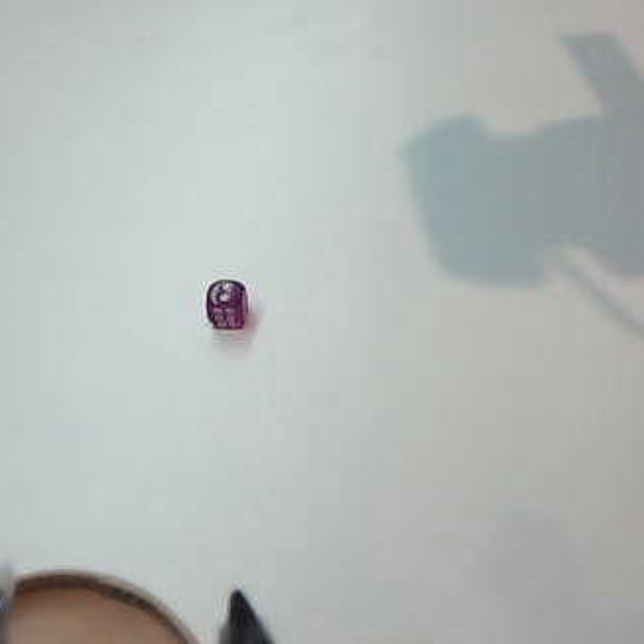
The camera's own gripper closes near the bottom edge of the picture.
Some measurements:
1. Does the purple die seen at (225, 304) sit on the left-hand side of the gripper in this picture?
no
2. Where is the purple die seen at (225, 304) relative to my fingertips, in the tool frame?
0.6 in to the right / 2.7 in down / 7.0 in forward
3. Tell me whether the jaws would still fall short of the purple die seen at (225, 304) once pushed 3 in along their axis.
yes
